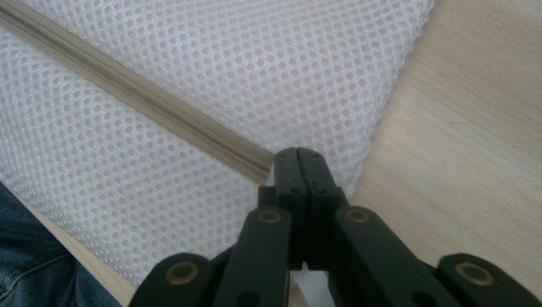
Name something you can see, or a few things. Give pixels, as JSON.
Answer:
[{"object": "mesh", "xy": [192, 77]}]

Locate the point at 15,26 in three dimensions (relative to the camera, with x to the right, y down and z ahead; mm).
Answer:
(-128, -64, 140)

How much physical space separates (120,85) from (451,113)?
0.14m

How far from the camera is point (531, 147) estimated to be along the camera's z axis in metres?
0.10

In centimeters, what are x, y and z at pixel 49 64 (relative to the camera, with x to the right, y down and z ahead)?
(-10.7, -4.3, 13.3)

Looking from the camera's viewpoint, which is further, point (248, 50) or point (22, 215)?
point (22, 215)

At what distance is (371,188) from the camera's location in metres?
0.11

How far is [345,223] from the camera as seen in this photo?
2.46 inches

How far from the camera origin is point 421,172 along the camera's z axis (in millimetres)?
108

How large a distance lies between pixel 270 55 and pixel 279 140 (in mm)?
35

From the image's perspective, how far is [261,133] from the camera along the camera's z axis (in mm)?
98

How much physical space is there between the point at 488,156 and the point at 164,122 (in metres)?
0.12

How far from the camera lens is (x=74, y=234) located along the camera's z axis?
0.411 feet

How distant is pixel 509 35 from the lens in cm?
10.6

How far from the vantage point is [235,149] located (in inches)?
3.85

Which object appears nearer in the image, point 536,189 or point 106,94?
point 536,189

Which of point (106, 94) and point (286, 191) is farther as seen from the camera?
point (106, 94)

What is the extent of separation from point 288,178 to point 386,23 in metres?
0.08
